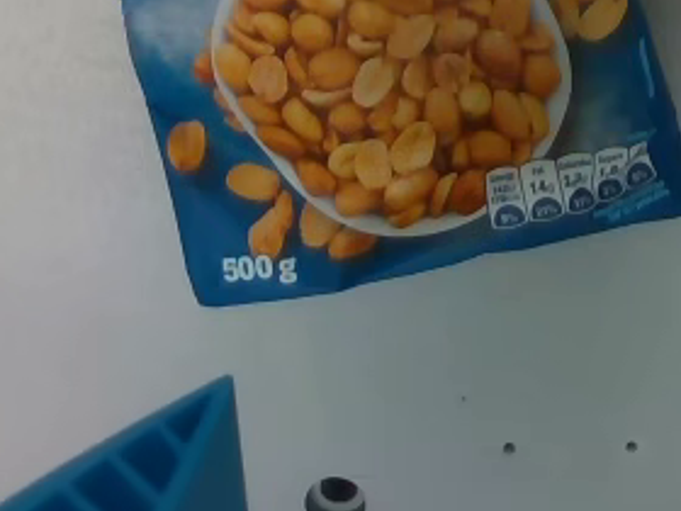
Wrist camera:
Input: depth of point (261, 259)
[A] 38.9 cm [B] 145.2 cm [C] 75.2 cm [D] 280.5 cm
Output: A
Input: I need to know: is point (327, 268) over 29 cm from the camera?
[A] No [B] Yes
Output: B
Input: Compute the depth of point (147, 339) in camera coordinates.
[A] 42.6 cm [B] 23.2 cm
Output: A
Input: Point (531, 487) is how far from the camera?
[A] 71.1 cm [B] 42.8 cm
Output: B
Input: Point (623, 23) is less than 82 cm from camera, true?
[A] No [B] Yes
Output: B
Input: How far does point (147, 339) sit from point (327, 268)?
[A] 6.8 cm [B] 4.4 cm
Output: A
